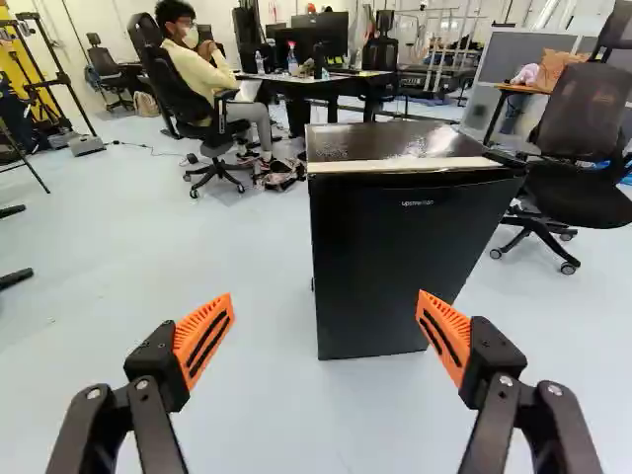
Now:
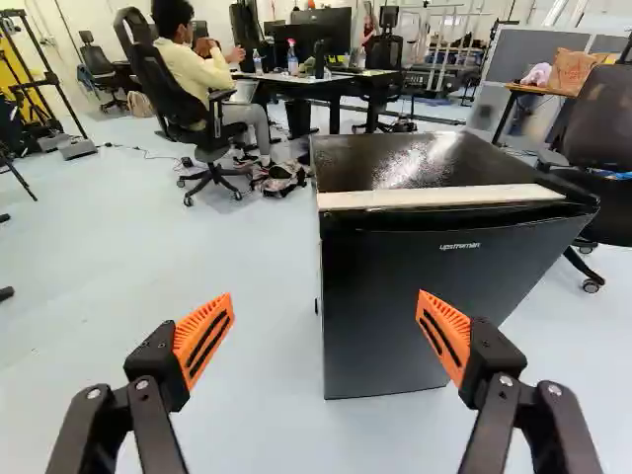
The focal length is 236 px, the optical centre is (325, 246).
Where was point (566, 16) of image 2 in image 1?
[556, 19]
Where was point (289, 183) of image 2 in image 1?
[289, 177]
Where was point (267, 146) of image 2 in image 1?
[268, 143]
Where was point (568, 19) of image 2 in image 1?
[558, 21]
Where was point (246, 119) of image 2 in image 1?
[249, 117]
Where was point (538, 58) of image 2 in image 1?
[528, 59]
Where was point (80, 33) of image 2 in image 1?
[88, 35]
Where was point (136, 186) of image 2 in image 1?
[144, 180]
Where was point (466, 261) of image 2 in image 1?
[425, 217]
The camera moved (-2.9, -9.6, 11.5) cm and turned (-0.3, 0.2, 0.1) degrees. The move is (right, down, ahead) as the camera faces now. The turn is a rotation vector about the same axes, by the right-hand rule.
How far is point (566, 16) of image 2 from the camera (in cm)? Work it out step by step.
In image 1: (556, 19)
Lens distortion: too large to triangulate
Estimated depth ≈ 254.3 cm
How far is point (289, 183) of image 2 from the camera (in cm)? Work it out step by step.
In image 1: (289, 177)
Lens distortion: small
With the camera's turn undone = (289, 177) rotated by (0.3, -0.2, -0.1) degrees = (288, 176)
Disparity in y = 176 - 183 = -7 px, too small to triangulate
Estimated depth ≈ 199.8 cm
